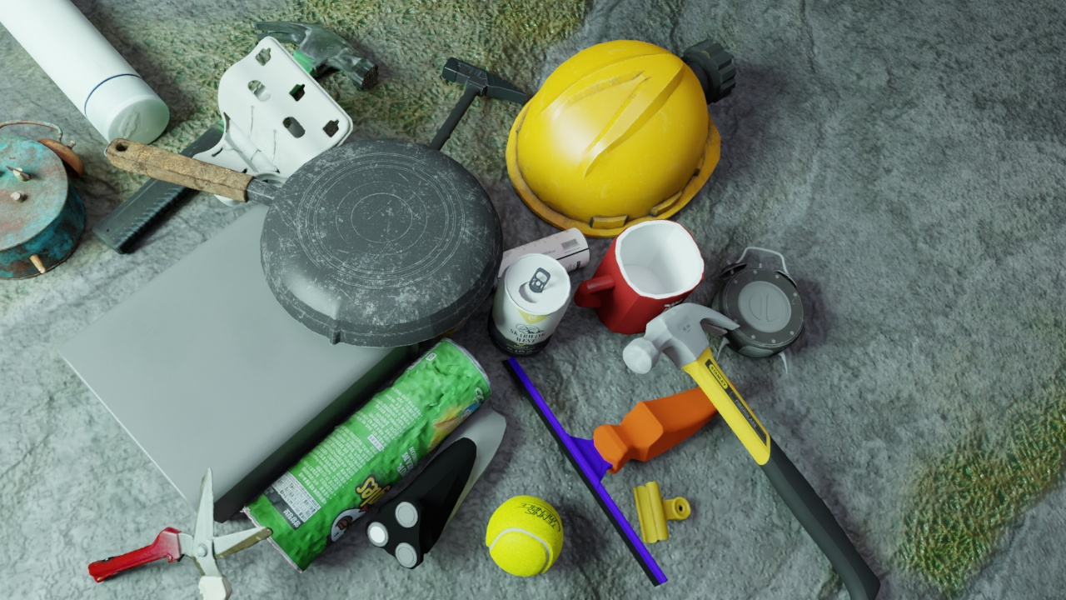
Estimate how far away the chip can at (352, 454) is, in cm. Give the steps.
Edges: (271, 542), (477, 361)
Real size across the line of sight ≈ 23.6 cm
Size in pixels = √((477 − 271)² + (542 − 361)²) = 274 px
Focal length ≈ 760 px
Distance = focal length × real size / size in pixels = 760 × 23.6 / 274 = 65.5 cm
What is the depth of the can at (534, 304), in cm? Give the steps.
Edges: (529, 253), (529, 355)
Real size across the line of sight ≈ 9.3 cm
Size in pixels = 355 − 253 = 102 px
Distance = focal length × real size / size in pixels = 760 × 9.3 / 102 = 69.3 cm
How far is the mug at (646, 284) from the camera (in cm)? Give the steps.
Edges: (682, 226), (607, 327)
Real size across the line of sight ≈ 12.2 cm
Size in pixels = √((682 − 607)² + (327 − 226)²) = 126 px
Distance = focal length × real size / size in pixels = 760 × 12.2 / 126 = 73.6 cm
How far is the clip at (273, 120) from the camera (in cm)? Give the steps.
Edges: (195, 158), (296, 61)
Real size across the line of sight ≈ 13.4 cm
Size in pixels = √((296 − 195)² + (158 − 61)²) = 140 px
Distance = focal length × real size / size in pixels = 760 × 13.4 / 140 = 72.7 cm
